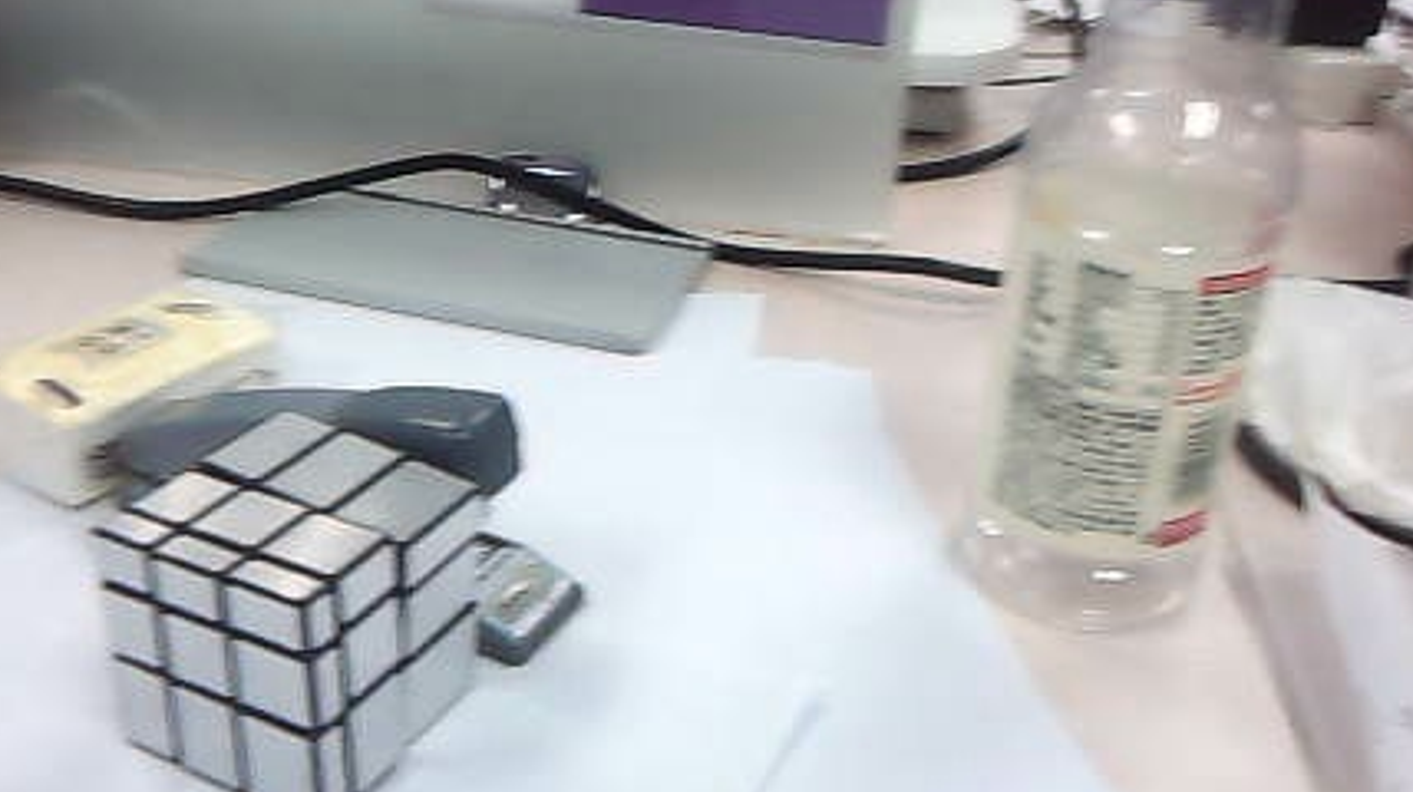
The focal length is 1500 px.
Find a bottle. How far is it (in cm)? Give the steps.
Position in the image: (1163, 153)
Edge pixels: (1024, 176), (1276, 242)
Span in pixels = √((1276 - 1024)² + (242 - 176)²) = 260 px
True span ≈ 6.0 cm
Distance from the camera = focal length · true span / span in pixels = 1500 · 6.0 / 260 = 34.6 cm
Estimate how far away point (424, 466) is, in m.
0.358
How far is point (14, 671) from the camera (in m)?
0.356
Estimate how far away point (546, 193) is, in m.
0.612
